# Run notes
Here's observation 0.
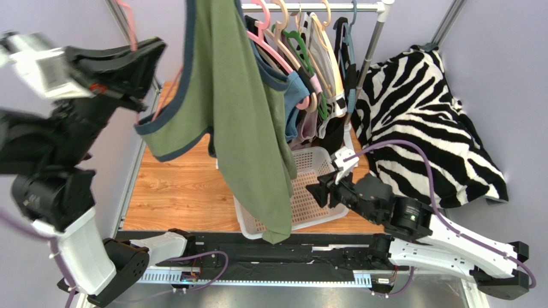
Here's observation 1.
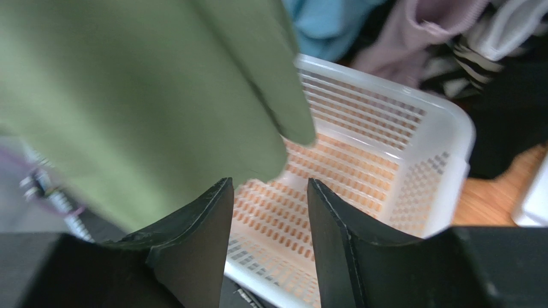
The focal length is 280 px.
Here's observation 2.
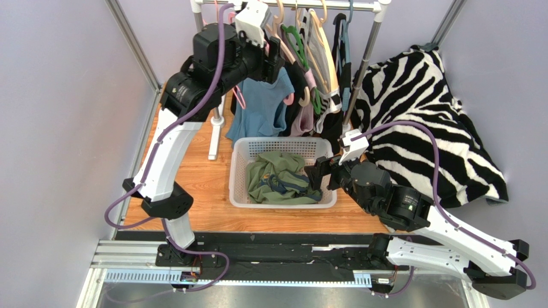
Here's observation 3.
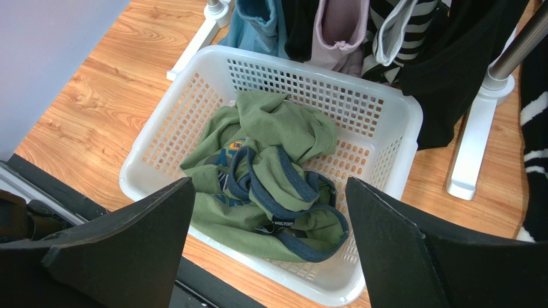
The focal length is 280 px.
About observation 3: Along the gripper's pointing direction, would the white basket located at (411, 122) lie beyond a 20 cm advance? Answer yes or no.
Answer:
No
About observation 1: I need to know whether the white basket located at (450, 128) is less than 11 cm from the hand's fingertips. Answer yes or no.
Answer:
No
